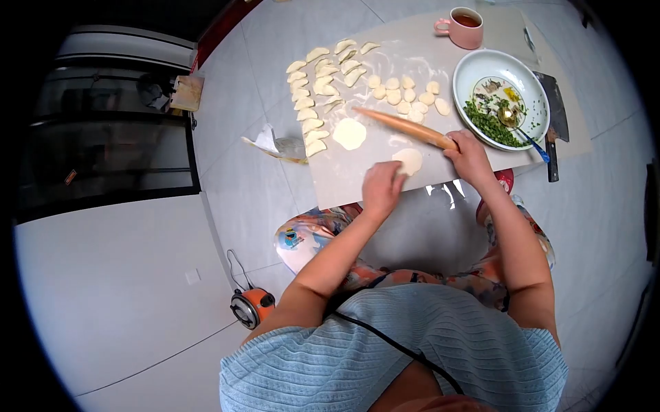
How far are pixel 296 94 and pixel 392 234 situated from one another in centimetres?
64.3

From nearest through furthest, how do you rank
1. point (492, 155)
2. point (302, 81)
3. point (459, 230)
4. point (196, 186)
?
point (492, 155) → point (302, 81) → point (459, 230) → point (196, 186)

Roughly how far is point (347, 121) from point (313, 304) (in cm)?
43.2

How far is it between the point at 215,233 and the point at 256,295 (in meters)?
0.63

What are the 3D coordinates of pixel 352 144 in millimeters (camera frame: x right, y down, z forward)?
(35, -169, 513)

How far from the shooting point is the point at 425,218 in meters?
0.79

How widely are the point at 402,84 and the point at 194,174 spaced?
64.70 inches

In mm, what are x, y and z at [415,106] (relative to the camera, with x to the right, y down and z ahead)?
(177, -244, 425)

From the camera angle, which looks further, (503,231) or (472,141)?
(472,141)

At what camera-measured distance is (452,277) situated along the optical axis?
479 millimetres

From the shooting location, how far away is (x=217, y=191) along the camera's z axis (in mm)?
1360

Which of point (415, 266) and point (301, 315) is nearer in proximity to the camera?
point (301, 315)

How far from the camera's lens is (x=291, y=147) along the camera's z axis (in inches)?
30.12

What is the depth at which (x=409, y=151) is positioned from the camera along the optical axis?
17.78 inches

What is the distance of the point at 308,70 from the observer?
1.730 feet

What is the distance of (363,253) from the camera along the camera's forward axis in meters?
0.95

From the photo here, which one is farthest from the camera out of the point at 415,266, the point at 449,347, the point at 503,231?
the point at 415,266

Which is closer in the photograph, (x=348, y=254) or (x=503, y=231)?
(x=503, y=231)

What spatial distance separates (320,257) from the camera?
0.41m

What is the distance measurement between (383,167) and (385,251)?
0.54m

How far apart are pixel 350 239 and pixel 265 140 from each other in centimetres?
53.0

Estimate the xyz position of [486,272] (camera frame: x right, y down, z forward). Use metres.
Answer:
(0.321, 0.132, 0.367)

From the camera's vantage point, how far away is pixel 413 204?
31.71 inches
